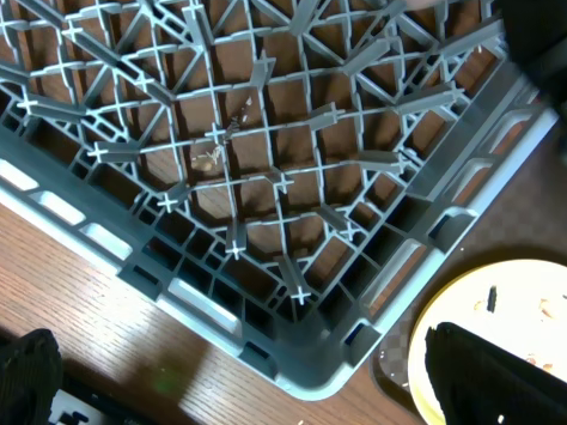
Measured at the fingertips, my distance to the grey dish rack near x=299, y=325 is 10.0 inches.
